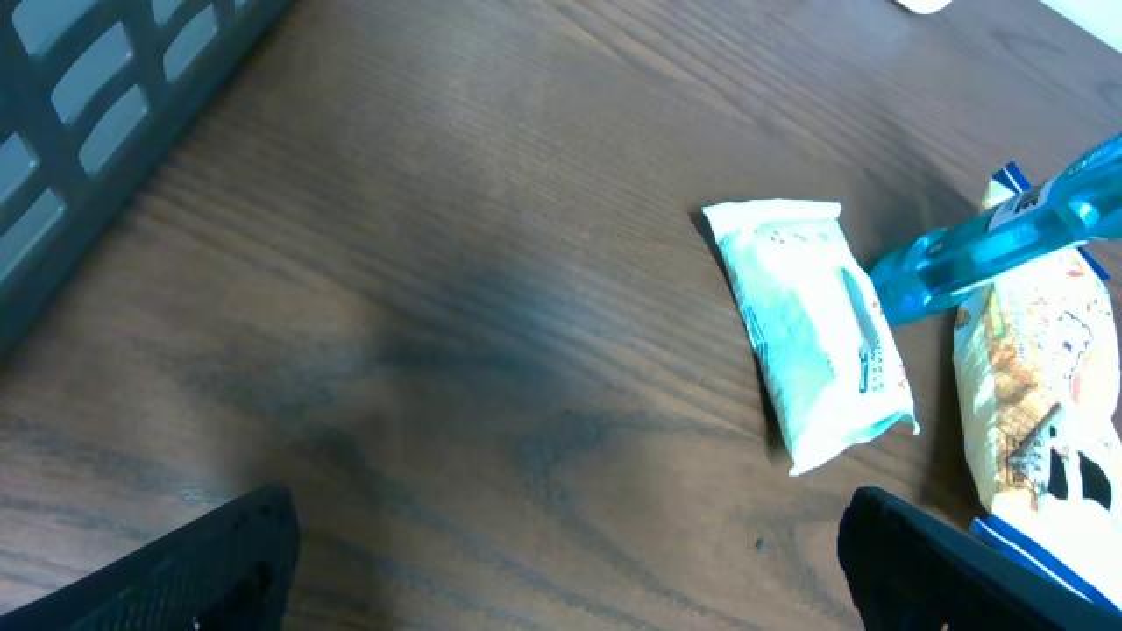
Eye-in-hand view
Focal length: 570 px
- Would the white wipes pack located at column 809, row 304 go between two walls 10 cm apart? Answer yes or no.
= Yes
- Camera distance of the white wipes pack located at column 809, row 304 in centimeters?
= 23.9
- From end to end, how long is the white wipes pack located at column 809, row 304 in centimeters?
= 11.5
